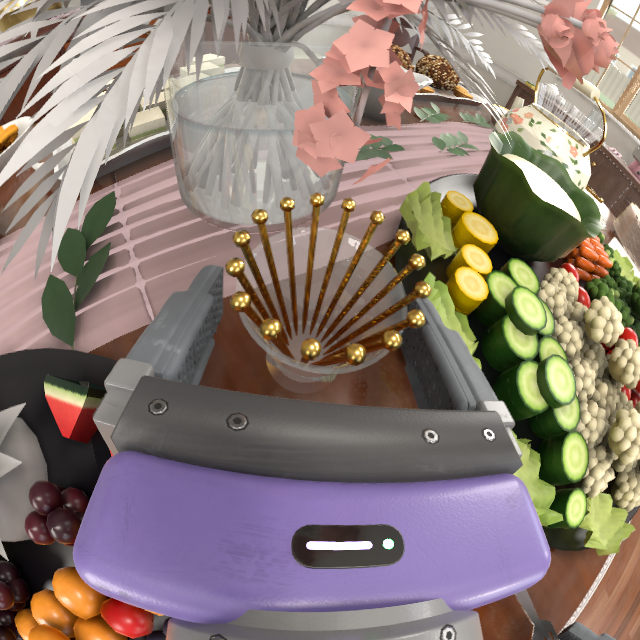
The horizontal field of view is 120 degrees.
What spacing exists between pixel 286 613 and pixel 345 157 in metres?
0.13

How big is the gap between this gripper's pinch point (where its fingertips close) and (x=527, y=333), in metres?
0.16

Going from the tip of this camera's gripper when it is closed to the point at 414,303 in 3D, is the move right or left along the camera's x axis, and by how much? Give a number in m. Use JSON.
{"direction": "right", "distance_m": 0.049}

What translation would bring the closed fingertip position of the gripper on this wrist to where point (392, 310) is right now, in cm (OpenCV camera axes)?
(3.3, 0.4, -2.6)

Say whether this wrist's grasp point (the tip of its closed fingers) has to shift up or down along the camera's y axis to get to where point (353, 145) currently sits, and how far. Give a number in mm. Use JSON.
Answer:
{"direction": "up", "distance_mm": 59}

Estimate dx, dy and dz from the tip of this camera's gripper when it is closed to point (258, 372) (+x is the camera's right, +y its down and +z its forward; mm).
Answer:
(-36, 41, 31)

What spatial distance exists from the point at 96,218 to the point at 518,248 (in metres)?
0.40

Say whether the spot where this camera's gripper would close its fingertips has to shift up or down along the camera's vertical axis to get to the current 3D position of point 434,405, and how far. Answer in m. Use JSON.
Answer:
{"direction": "down", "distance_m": 0.042}

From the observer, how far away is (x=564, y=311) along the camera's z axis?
21.4 centimetres

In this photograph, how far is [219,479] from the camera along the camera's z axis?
0.05m

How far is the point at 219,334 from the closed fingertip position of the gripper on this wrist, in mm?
77

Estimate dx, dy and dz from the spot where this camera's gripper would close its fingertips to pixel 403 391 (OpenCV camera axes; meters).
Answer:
(0.057, 0.056, 0.041)

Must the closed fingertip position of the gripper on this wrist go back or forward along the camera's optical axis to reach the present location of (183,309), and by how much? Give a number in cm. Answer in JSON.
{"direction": "back", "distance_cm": 5.0}

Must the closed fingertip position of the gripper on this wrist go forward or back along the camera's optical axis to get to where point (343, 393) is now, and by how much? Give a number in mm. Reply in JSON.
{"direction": "forward", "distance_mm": 34}

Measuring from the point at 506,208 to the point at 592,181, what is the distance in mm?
2262

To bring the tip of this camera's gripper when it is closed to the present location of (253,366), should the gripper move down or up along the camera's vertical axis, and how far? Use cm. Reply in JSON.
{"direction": "down", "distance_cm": 3.7}

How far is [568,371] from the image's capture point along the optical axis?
17.5 centimetres

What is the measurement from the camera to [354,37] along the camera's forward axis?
2.76 inches

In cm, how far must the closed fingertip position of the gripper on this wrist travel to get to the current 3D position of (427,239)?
11.5

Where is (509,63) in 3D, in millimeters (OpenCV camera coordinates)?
(1790, -2423, 1743)
